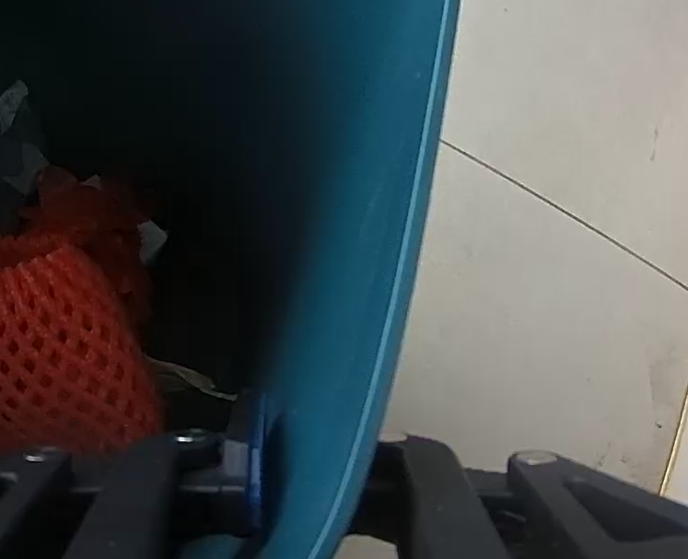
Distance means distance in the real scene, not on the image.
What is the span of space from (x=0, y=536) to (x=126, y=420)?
0.159 m

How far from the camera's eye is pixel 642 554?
6.4 centimetres

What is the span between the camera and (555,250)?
1.467 feet

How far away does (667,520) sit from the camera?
0.235ft

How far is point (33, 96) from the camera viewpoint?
269 millimetres

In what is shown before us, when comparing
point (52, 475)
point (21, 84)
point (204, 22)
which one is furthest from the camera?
point (21, 84)

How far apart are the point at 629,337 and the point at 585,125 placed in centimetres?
16.9

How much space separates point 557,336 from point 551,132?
0.159 meters

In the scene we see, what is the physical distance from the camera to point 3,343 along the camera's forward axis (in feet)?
0.659

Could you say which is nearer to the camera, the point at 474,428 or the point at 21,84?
the point at 21,84

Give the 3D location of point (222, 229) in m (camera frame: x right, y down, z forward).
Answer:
(-0.054, -0.022, 0.302)

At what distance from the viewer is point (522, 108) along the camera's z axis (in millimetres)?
486

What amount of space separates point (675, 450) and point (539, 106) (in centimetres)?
26.9

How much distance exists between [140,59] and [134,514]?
0.198 m

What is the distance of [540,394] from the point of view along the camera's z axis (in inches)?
16.04

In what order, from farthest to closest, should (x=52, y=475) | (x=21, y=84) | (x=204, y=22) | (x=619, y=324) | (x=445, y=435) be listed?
(x=619, y=324), (x=445, y=435), (x=21, y=84), (x=204, y=22), (x=52, y=475)

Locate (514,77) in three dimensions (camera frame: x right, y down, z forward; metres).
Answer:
(0.132, -0.153, 0.496)

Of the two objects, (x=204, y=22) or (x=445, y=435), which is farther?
(x=445, y=435)

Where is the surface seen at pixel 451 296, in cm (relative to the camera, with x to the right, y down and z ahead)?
(6.6, 1.0, 41.6)

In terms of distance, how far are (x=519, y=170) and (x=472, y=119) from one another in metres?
0.049

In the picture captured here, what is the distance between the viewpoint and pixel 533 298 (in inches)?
16.92

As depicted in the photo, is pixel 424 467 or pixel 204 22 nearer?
pixel 424 467

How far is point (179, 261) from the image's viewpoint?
1.101ft
